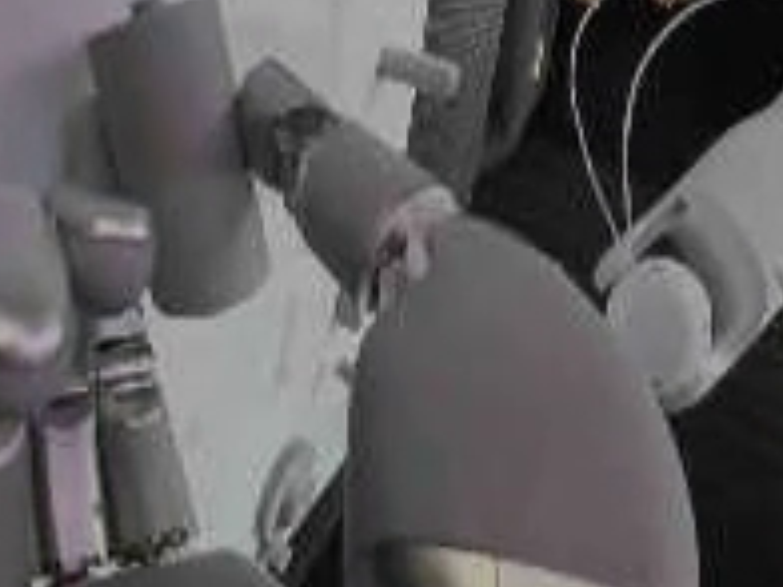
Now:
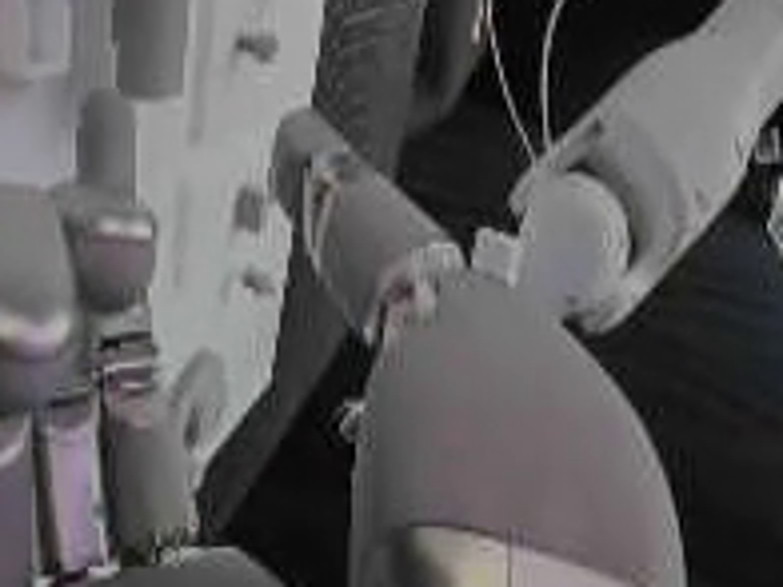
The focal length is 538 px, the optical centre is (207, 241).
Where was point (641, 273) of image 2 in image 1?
[722, 351]
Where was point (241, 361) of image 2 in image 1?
[327, 441]
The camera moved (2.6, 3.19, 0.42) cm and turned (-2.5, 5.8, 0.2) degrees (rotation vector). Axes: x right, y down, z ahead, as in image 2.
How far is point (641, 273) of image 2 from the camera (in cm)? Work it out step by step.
Match in image 1: (722, 351)
Lens distortion: too large to triangulate
Depth by eye ≈ 30.3 cm
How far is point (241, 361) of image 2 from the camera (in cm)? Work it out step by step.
Match in image 1: (327, 441)
Lens distortion: too large to triangulate
Depth by eye ≈ 40.7 cm
